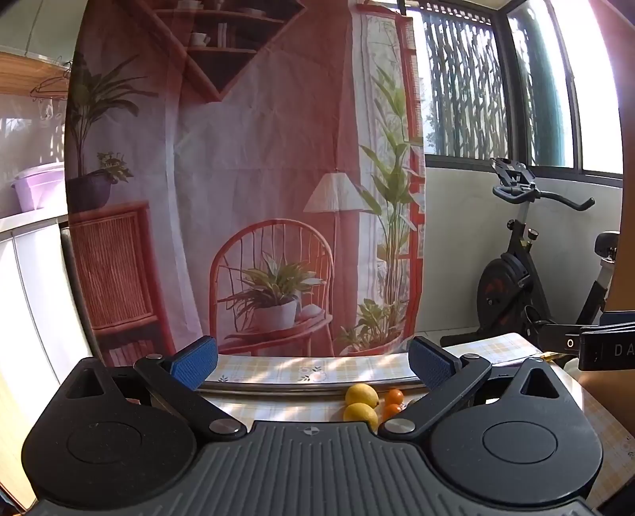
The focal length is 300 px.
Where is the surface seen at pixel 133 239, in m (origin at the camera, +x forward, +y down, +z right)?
(0.610, -0.068, -0.422)

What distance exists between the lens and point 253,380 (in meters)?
0.629

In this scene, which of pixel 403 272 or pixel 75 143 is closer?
pixel 75 143

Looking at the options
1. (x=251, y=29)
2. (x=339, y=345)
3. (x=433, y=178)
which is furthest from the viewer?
(x=433, y=178)

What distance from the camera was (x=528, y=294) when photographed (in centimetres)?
110.2

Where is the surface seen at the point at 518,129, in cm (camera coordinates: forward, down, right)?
(143.4, -90.4, 134.5)

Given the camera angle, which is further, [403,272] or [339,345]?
[403,272]

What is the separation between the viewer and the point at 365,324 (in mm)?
1134

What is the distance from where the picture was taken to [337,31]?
764mm

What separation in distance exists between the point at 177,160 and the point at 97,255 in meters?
0.296

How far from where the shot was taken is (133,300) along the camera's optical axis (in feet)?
2.093

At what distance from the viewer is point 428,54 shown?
1.394m

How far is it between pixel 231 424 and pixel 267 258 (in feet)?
2.558

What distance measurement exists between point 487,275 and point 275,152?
1.327 meters

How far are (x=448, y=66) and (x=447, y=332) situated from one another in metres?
1.695

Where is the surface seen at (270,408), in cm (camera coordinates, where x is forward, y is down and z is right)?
(53.7, 27.6, -8.1)

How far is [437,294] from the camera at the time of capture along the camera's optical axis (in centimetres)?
164.9

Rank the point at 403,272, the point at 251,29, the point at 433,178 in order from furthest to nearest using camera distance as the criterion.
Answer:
the point at 433,178
the point at 403,272
the point at 251,29

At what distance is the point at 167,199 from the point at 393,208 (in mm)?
790

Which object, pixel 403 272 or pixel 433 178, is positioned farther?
pixel 433 178

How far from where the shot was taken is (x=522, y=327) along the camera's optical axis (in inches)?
36.04

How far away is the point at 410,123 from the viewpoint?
3.410ft

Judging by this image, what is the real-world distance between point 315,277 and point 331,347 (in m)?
0.284
